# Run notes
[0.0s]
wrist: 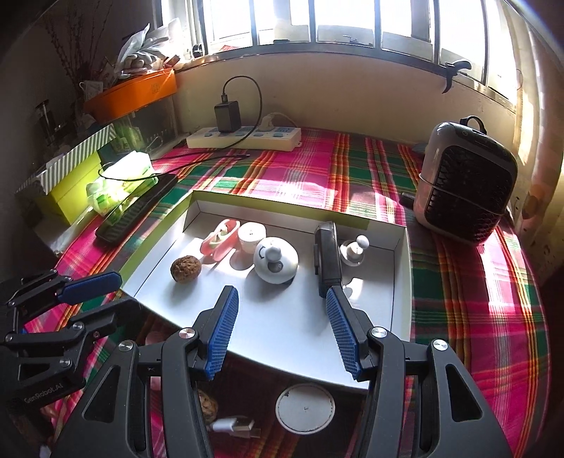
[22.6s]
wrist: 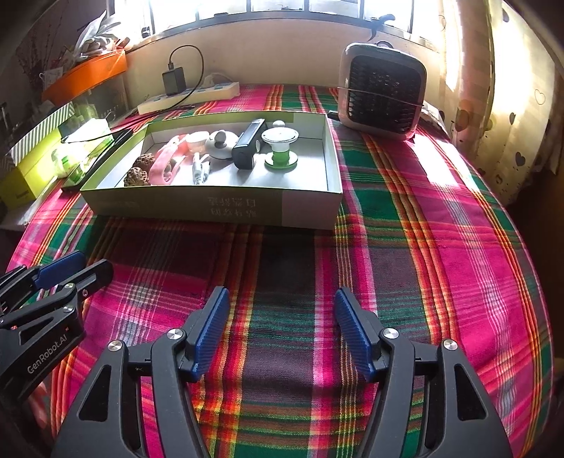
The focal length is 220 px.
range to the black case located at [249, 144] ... 18.6 centimeters
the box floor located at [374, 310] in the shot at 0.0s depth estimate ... 16.4 centimeters
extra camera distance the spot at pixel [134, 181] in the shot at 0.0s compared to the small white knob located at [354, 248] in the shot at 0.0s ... 12.7 centimeters
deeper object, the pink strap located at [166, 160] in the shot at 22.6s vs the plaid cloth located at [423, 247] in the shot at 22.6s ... The pink strap
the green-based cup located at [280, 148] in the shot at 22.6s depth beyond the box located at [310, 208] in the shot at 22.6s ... 4.9 centimeters
